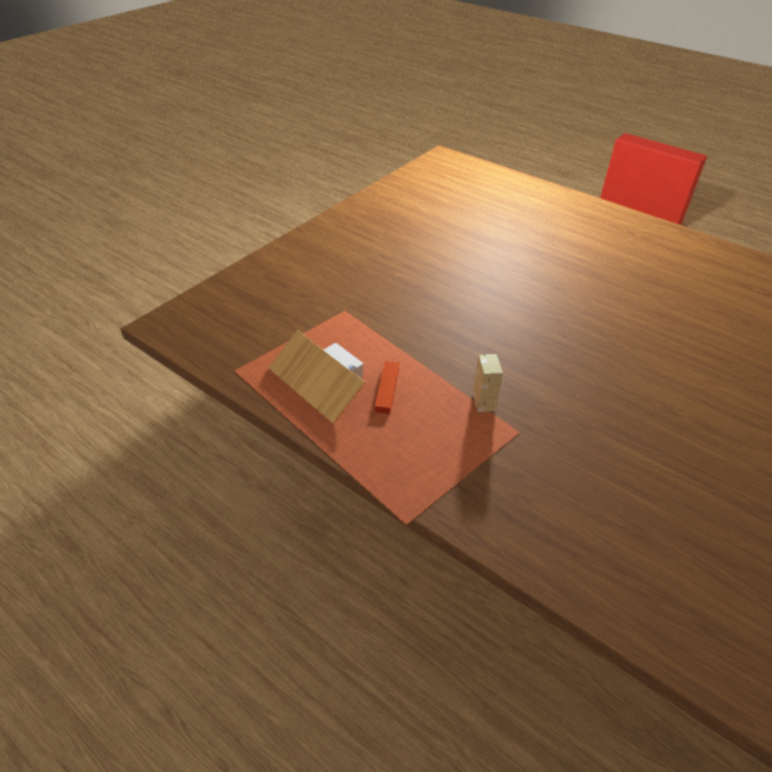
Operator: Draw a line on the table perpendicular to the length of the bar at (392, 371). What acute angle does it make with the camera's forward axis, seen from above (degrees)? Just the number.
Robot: 82
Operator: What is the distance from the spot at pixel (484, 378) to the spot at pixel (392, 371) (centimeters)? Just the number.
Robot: 17.6
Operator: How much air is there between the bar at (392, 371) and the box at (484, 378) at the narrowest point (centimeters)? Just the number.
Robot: 13.2
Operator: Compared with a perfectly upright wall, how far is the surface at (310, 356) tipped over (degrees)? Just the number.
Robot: 56
